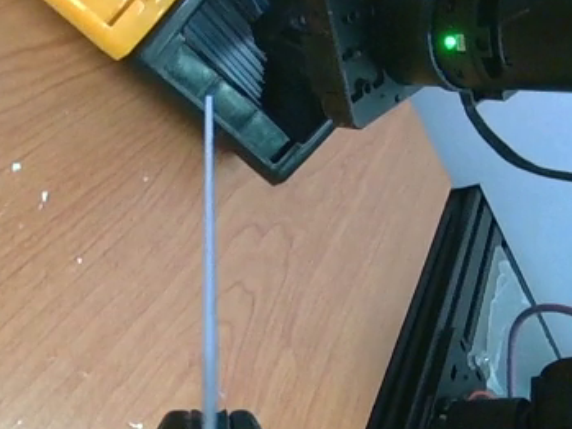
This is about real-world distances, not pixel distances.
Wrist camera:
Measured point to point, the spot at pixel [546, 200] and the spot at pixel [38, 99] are 0.580 m apart.
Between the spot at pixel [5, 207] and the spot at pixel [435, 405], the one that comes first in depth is the spot at pixel [5, 207].
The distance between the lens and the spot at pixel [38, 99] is 0.281 m.
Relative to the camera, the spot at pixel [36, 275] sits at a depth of 0.258 m.
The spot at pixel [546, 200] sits 0.714 m from the camera.
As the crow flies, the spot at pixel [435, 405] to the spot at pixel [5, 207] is 0.363 m.
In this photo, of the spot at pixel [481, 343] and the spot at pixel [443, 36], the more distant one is the spot at pixel [481, 343].
